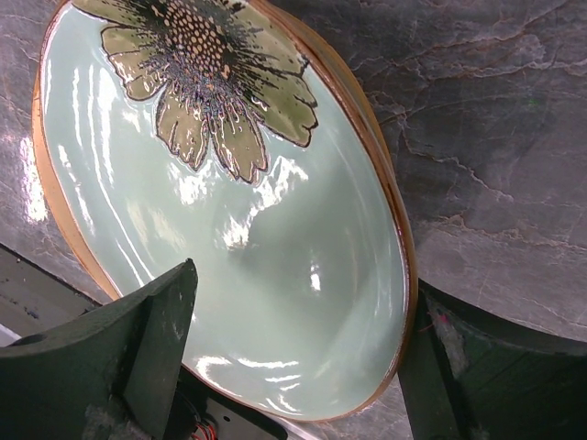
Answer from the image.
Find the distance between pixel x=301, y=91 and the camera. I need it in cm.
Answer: Depth: 11.6 centimeters.
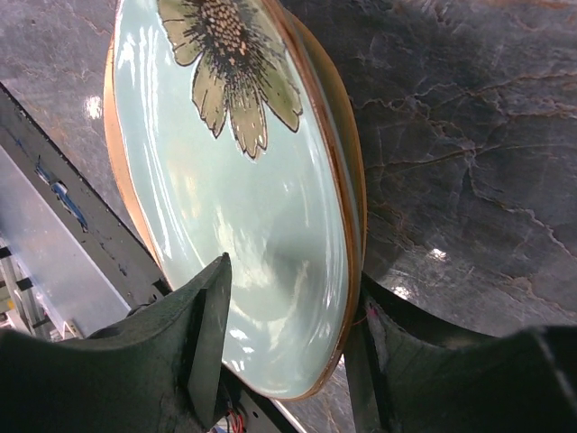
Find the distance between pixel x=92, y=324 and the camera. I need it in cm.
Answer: Depth: 56.7 centimeters.
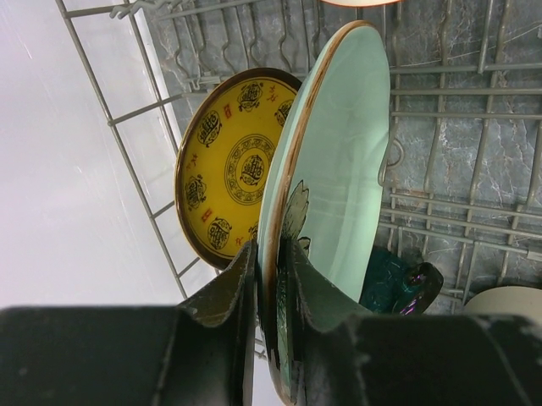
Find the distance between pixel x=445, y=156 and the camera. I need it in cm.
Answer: Depth: 24.3 centimeters.
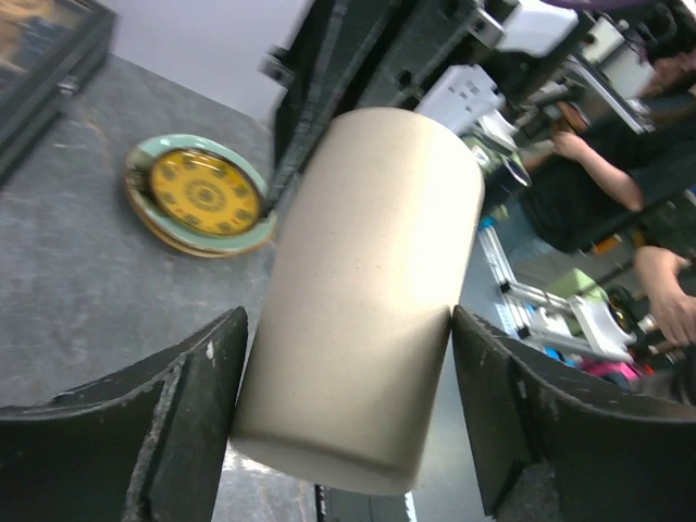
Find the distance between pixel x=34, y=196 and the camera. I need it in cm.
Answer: Depth: 45.3 centimeters.
